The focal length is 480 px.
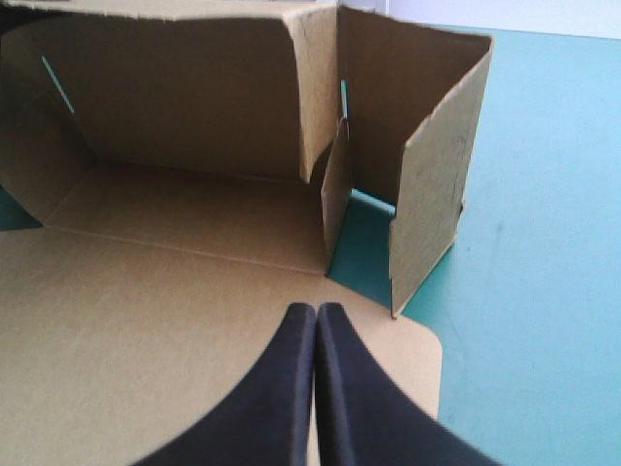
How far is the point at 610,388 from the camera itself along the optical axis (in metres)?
0.325

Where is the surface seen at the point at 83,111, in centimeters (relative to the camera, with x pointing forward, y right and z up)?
(44.4, -21.0, 11.3)

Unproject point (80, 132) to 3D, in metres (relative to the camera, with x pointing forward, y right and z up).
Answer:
(0.468, -0.224, 0.099)

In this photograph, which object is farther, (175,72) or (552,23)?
(552,23)

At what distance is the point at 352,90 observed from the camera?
365 mm

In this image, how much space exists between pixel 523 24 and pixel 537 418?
526mm

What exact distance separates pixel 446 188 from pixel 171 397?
235 millimetres

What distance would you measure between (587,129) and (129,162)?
0.469 metres

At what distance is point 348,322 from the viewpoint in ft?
0.353

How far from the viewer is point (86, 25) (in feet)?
1.196

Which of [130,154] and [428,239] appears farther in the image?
[130,154]

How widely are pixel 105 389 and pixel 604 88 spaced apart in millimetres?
577

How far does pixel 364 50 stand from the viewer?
13.22 inches

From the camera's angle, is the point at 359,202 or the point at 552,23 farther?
the point at 552,23

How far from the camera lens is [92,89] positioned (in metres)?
0.419

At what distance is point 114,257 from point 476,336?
0.983ft

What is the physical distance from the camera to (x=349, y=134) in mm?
400

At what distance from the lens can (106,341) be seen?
0.366 m

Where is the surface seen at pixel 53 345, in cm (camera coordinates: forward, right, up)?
(36.6, -19.2, -8.4)

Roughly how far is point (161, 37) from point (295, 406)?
0.346m

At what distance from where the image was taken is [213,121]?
0.416 metres
